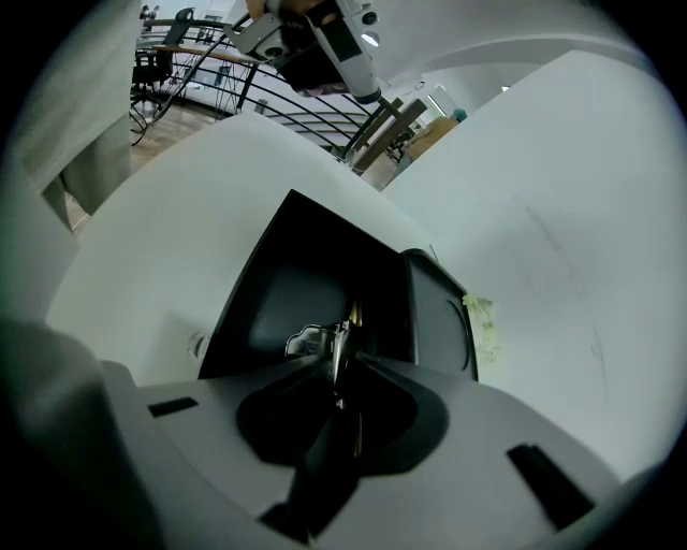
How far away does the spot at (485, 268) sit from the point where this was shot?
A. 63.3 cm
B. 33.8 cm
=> B.
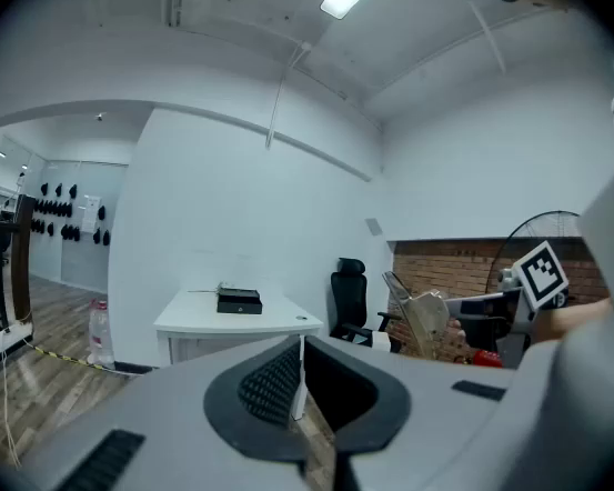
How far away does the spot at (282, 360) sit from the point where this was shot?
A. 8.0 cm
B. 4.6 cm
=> A.
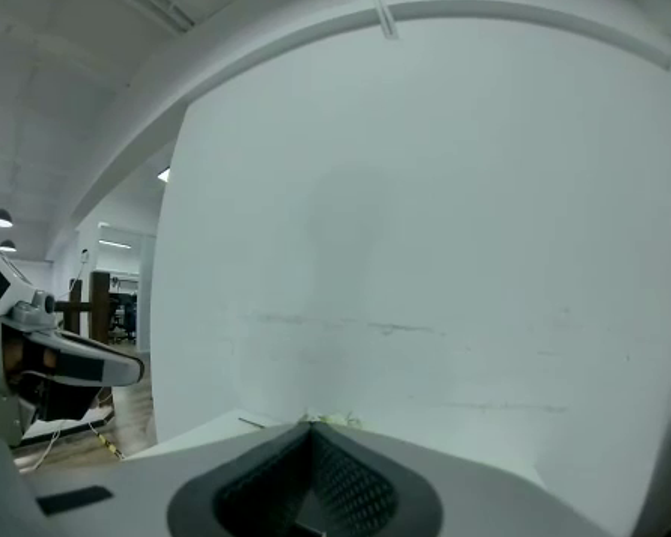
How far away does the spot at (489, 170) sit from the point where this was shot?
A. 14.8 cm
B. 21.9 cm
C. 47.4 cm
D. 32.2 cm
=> C.
